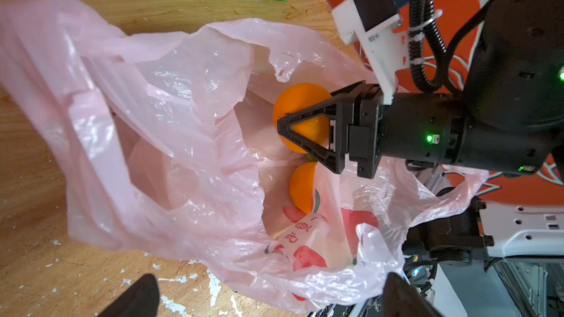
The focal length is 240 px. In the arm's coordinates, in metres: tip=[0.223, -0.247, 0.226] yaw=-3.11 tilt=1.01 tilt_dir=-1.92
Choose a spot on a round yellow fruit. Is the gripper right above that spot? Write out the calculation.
Round yellow fruit: at (302, 177)
Going straight down, the gripper lands at: (168, 275)
Offset right in the picture ≈ 0.160 m
Offset up in the picture ≈ 0.119 m
Picture right, in the arm's axes = (cos(yaw), sin(yaw)) = (cos(-3.11), sin(-3.11)) = (-1.000, -0.032)
Picture up, in the arm's axes = (-sin(yaw), cos(yaw)) = (0.032, -1.000)
Move = offset right × picture right + offset up × picture up = 0.160 × (-1.000, -0.032) + 0.119 × (0.032, -1.000) = (-0.156, -0.124) m
Goal = tip + move = (0.223, -0.247) + (-0.156, -0.124) = (0.067, -0.371) m
Distance to move = √((-0.156)² + (-0.124)²) = 0.199 m
Lined up (within 0.02 m)? 0.199 ≥ 0.02, so no
